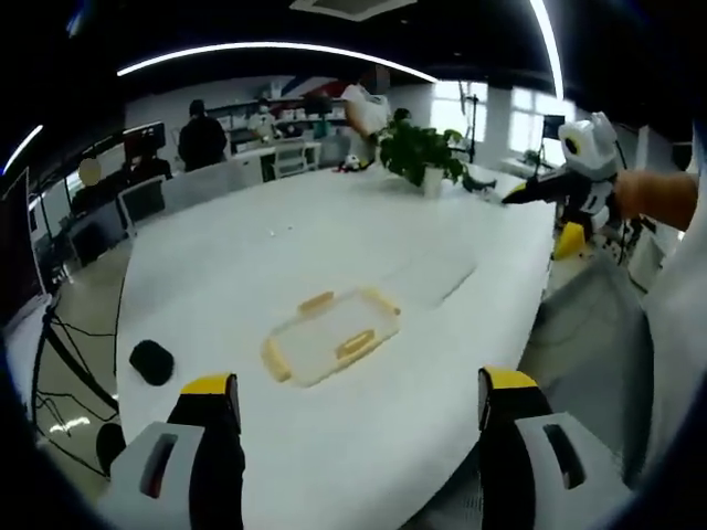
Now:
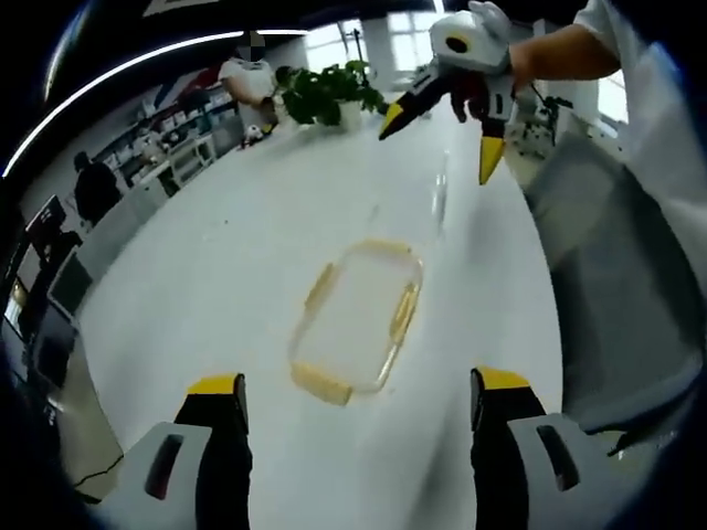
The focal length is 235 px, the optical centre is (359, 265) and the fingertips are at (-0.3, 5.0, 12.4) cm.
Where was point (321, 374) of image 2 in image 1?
[280, 356]
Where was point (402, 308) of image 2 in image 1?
[354, 343]
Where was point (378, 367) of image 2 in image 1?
[317, 372]
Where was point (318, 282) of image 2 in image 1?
[315, 298]
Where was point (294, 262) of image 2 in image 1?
[314, 279]
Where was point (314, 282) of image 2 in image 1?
[312, 296]
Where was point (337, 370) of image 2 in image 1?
[290, 359]
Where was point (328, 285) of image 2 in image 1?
[324, 306]
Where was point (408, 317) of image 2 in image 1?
[360, 352]
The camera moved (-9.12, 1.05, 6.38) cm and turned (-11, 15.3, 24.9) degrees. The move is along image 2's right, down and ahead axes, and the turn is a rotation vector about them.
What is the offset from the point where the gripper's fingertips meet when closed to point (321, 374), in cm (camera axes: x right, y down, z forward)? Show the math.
Same point in image 1: (280, 356)
Lens distortion: small
With the camera's turn undone = (280, 356) rotated by (11, -15.3, -24.9) degrees = (253, 354)
Shift in x = 253 - 321 = -68 px
Pixels from centre = 253 - 359 = -106 px
Depth = (focal length * move right - pixels from centre * move ahead) / shift = (235 * (-9.12) - (-106) * 6.38) / (-68) = (-2143.2 - (-676.28)) / (-68) = -1466.92 / (-68) = 21.6 cm
Right of the camera: about -3.8 cm
Down from the camera: about 11.0 cm
From the fingertips = (right, down, depth) - fingertips = (-3.8, 11.0, 21.6) - (-0.3, 5.0, 12.4) = (-3.5, 6.0, 9.2) cm
Is that point where the fingertips would close? no
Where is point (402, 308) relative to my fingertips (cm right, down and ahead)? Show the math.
Same point in image 1: (354, 343)
Lens distortion: small
With the camera's turn undone = (354, 343) rotated by (11, -15.3, -24.9) degrees = (317, 306)
Shift in x = 317 - 402 = -85 px
Pixels from centre = 317 - 359 = -42 px
Depth = (focal length * move right - pixels from centre * move ahead) / shift = (235 * (-9.12) - (-42) * 6.38) / (-85) = (-2143.2 - (-267.96)) / (-85) = -1875.24 / (-85) = 22.1 cm
Right of the camera = (x - centre x) * depth / focal length = (402 - 359) * 22.1 / 235 = 4.0 cm
Down from the camera = (y - centre y) * depth / focal length = (308 - 265) * 22.1 / 235 = 4.0 cm
From the fingertips = (right, down, depth) - fingertips = (4.0, 4.0, 22.1) - (-0.3, 5.0, 12.4) = (4.3, -1.0, 9.7) cm
Is that point where the fingertips would close? no
